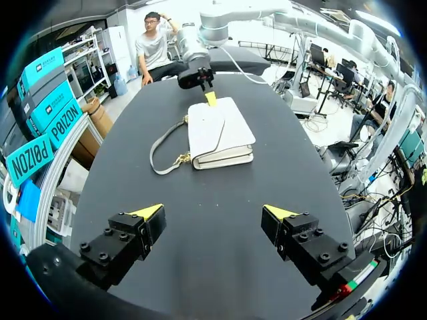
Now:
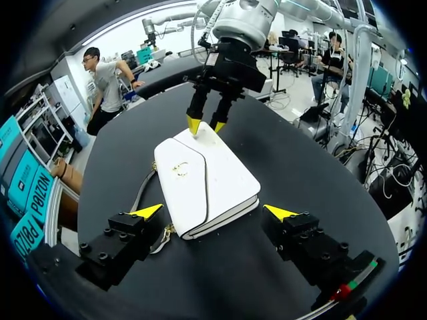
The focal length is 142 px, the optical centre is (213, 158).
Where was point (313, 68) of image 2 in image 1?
[360, 106]
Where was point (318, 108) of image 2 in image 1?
[347, 145]
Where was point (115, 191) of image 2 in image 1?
[143, 142]
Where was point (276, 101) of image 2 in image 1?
[313, 122]
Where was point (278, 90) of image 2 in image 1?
[319, 113]
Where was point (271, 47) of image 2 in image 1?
[327, 70]
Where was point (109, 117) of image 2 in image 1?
[154, 77]
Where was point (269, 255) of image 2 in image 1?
[247, 239]
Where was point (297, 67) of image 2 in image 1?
[345, 98]
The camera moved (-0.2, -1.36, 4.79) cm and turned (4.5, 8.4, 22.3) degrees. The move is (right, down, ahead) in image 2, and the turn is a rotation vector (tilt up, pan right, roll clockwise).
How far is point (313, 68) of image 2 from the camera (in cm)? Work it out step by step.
In image 1: (360, 106)
Lens distortion: too large to triangulate
Depth ~ 288.1 cm
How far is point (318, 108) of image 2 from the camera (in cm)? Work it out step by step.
In image 1: (347, 145)
Lens distortion: too large to triangulate
Depth ~ 89.1 cm
